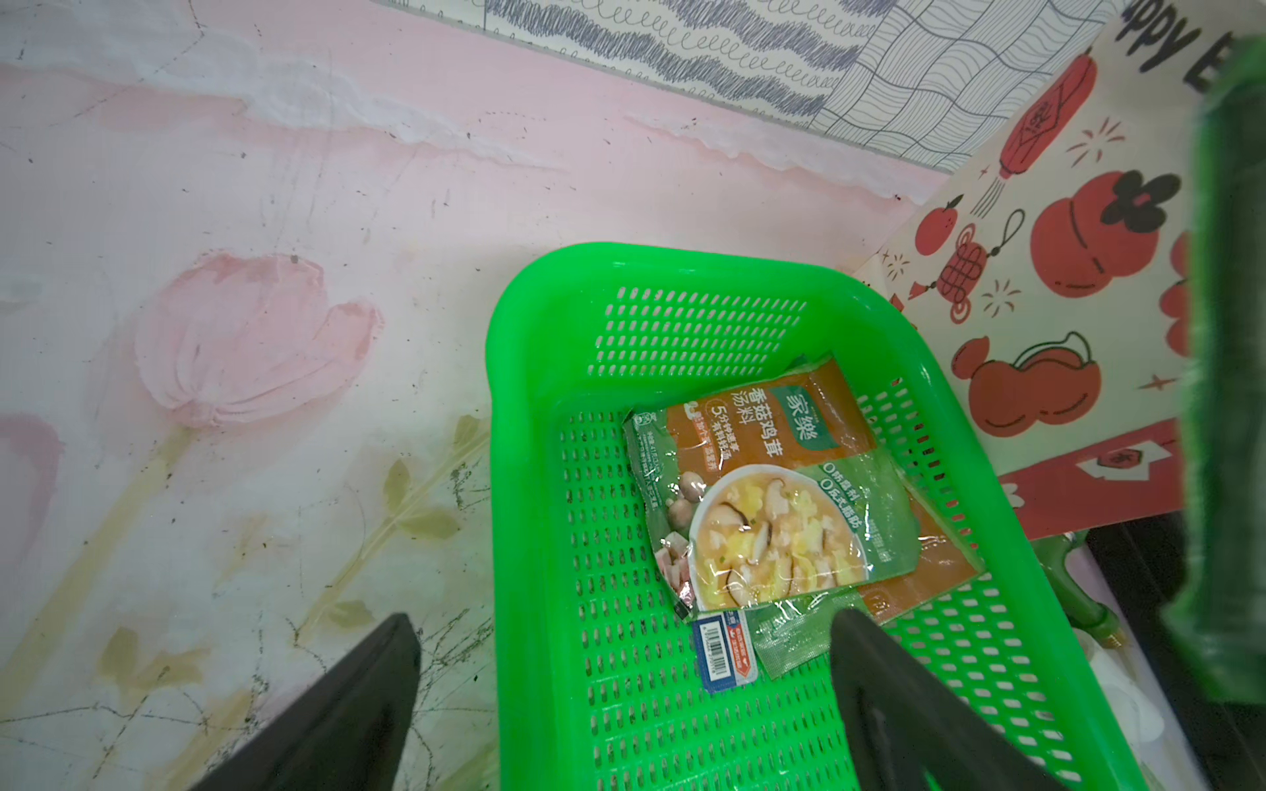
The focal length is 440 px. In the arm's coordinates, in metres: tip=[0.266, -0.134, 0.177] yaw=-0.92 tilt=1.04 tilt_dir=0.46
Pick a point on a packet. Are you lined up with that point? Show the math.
Packet: pixel (780, 506)
Spot straight below the gripper: (530, 656)
Offset right in the image ≈ 0.133 m
Offset up in the image ≈ 0.071 m
Image right, in the arm's axes = (cos(yaw), sin(yaw)) = (cos(-0.92), sin(-0.92)) = (0.606, -0.796)
Image up, in the arm's axes = (-sin(yaw), cos(yaw)) = (0.796, 0.606)
Move = offset right × image right + offset up × image up = 0.133 × (0.606, -0.796) + 0.071 × (0.796, 0.606) = (0.137, -0.063) m
Target = tip + move = (0.266, -0.134) + (0.137, -0.063) = (0.403, -0.197) m
Distance to move = √(0.137² + (-0.063)²) = 0.151 m
Lined up (within 0.02 m)? 0.151 ≥ 0.02, so no
